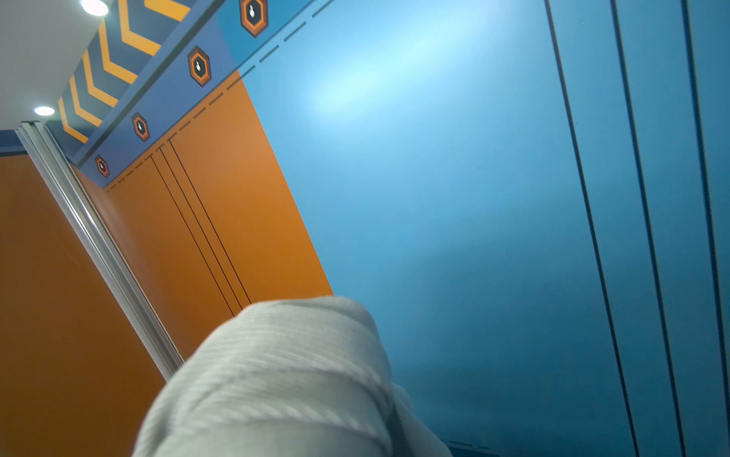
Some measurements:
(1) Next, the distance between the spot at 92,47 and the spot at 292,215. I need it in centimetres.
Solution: 46.0
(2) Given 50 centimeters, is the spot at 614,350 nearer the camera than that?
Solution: Yes
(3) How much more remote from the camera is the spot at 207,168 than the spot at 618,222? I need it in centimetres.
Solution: 19.8
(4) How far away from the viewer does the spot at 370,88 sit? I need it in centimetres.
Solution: 28.1
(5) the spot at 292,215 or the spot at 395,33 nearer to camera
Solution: spot at 395,33
